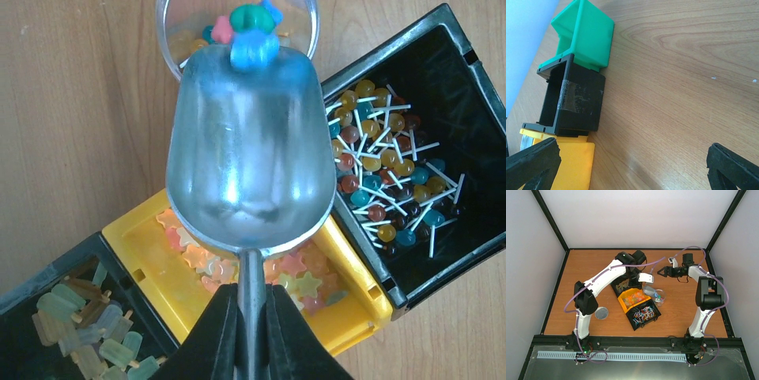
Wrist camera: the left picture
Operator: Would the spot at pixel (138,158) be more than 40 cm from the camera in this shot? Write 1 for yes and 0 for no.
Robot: 0
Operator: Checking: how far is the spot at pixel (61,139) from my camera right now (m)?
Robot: Somewhere near 0.254 m.
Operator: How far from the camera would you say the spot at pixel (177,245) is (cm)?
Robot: 24.6 cm or so.
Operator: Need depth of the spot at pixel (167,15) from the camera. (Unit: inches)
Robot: 6.3 in or so.
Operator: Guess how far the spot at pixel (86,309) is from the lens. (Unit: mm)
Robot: The camera is 253 mm from the spot at pixel (86,309).
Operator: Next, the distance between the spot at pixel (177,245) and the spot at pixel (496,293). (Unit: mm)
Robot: Around 283 mm.
